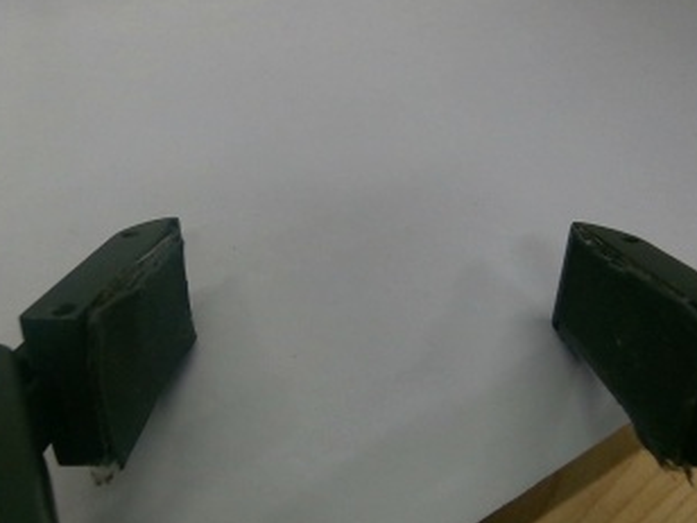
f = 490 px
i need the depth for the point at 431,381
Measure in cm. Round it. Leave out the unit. 10
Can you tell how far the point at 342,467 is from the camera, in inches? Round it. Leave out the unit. 4
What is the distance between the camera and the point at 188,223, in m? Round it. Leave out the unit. 0.12
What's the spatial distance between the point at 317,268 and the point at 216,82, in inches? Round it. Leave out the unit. 3
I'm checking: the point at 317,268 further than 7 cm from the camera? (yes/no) Yes
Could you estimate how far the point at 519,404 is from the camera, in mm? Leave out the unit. 97
